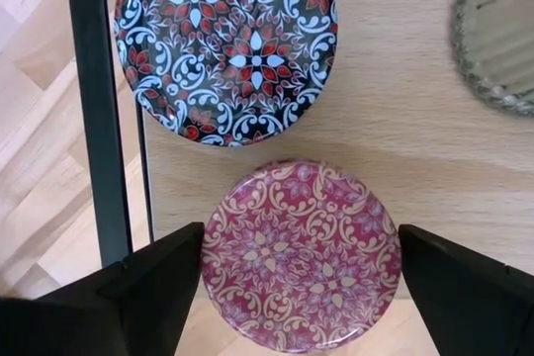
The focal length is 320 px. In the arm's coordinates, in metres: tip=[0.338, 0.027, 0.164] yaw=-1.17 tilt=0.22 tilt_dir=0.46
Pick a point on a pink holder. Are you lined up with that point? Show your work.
Pink holder: pixel (301, 254)
Spot straight below the gripper: (299, 236)
Gap right in the image ≈ 0.000 m
Gap up in the image ≈ 0.000 m
Image right, in the arm's axes = (cos(yaw), sin(yaw)) = (cos(-1.17), sin(-1.17)) = (0.390, -0.921)
Image up, in the arm's axes = (-sin(yaw), cos(yaw)) = (0.921, 0.390)
Move = gap right * image right + gap up * image up = 0.000 * (0.390, -0.921) + 0.000 * (0.921, 0.390) = (0.000, 0.000) m
Target = tip + move = (0.338, 0.027) + (0.000, 0.000) = (0.338, 0.027) m
Distance to move = sqrt(0.000^2 + 0.000^2) = 0.000 m
Lined up (within 0.02 m)? 0.000 < 0.02, so yes
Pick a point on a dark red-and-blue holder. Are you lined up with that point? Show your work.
Dark red-and-blue holder: pixel (225, 60)
Spot straight below the gripper: (299, 236)
Gap right in the image ≈ -0.021 m
Gap up in the image ≈ 0.053 m
Image right, in the arm's axes = (cos(yaw), sin(yaw)) = (cos(-1.17), sin(-1.17)) = (0.390, -0.921)
Image up, in the arm's axes = (-sin(yaw), cos(yaw)) = (0.921, 0.390)
Move = gap right * image right + gap up * image up = -0.021 * (0.390, -0.921) + 0.053 * (0.921, 0.390) = (0.041, 0.040) m
Target = tip + move = (0.338, 0.027) + (0.041, 0.040) = (0.379, 0.067) m
Distance to move = sqrt(0.041^2 + 0.040^2) = 0.057 m
Lined up (within 0.02 m)? 0.057 >= 0.02, so no
